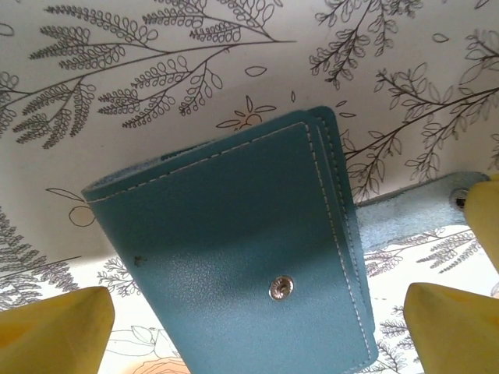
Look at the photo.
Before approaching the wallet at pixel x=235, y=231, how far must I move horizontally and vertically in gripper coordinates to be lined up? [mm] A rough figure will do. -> 7mm to the left, then 21mm up
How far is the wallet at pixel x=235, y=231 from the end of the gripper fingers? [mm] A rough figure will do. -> 23mm
